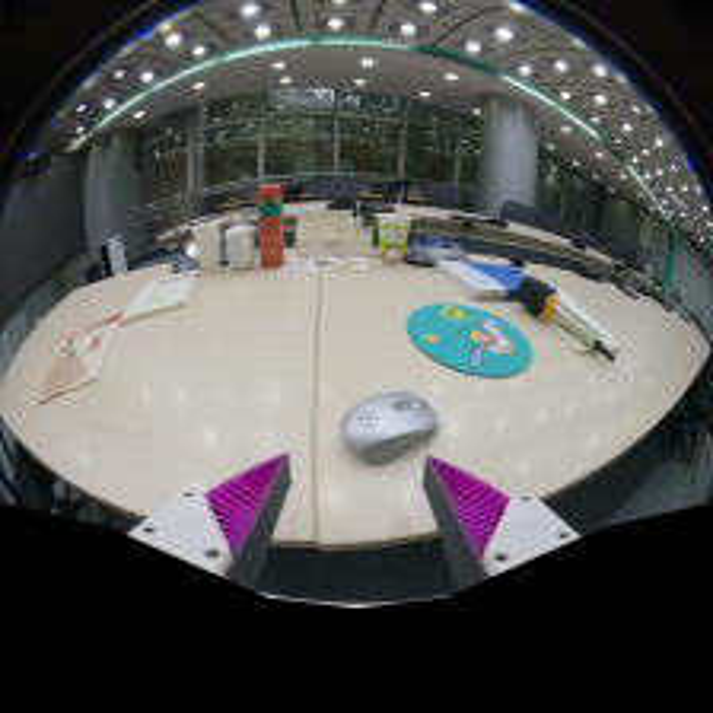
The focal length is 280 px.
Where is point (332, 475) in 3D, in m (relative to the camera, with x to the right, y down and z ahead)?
(-0.022, 0.107, 0.231)

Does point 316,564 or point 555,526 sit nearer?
point 555,526

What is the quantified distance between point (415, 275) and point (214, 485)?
617 millimetres

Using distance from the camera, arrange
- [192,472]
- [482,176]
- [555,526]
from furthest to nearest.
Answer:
[482,176], [192,472], [555,526]

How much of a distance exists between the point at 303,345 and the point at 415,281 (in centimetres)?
34.9

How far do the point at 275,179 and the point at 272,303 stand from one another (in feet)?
16.410

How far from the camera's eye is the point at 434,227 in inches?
69.11

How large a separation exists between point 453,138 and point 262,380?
6323 mm

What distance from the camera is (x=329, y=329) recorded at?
43.4 centimetres

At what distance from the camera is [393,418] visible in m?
0.249

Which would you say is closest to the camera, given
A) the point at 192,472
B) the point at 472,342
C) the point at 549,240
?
the point at 192,472

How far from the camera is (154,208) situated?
365.0 cm

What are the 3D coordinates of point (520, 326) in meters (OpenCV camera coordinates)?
(0.320, -0.058, 0.477)

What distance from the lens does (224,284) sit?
0.593 metres

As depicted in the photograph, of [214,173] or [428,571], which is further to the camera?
[214,173]

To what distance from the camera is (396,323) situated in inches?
18.00

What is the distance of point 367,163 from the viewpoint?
4.405 meters

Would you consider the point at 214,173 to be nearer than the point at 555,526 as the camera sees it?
No

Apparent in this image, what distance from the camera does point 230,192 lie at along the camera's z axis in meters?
4.077

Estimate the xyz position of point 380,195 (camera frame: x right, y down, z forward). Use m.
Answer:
(0.318, -2.177, 3.343)

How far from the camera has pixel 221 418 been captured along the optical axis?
27.6 centimetres

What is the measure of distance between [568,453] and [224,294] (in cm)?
66.5

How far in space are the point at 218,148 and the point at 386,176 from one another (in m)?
3.343
